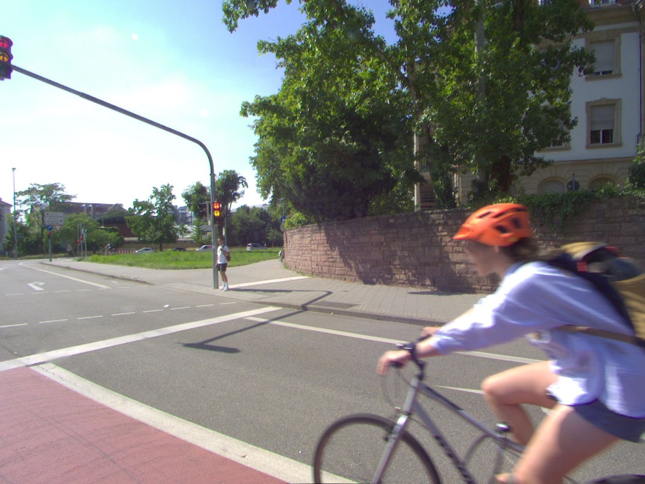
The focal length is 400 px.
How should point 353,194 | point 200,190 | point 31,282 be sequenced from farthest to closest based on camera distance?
point 200,190 > point 31,282 > point 353,194

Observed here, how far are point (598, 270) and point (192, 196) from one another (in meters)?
56.3

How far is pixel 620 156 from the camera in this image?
84.0ft

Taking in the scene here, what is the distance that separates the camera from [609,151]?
25764 mm

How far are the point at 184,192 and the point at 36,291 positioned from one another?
136ft

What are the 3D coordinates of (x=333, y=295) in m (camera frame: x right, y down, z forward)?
(0.31, 1.52, 11.78)

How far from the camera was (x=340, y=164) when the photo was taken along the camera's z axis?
49.2 feet

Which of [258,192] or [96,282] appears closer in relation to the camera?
[96,282]

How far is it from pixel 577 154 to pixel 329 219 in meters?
19.7

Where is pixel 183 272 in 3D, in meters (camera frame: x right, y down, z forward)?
(-7.67, 1.63, 21.82)

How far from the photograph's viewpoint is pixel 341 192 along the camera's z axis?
16.0 meters

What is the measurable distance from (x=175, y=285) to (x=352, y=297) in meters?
8.55

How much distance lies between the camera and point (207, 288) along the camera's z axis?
15.1 meters

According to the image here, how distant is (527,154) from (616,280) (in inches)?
579

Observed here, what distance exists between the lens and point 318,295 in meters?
11.9

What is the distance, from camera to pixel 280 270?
22146mm

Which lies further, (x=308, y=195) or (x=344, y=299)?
(x=308, y=195)

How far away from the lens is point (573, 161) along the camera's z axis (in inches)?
1030

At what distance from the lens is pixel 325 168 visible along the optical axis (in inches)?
591

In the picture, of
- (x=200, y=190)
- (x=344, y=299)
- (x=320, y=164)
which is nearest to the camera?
(x=344, y=299)

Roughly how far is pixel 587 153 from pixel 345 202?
20251 mm

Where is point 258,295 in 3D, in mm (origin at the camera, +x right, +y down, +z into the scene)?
(-2058, 1662, 12658)
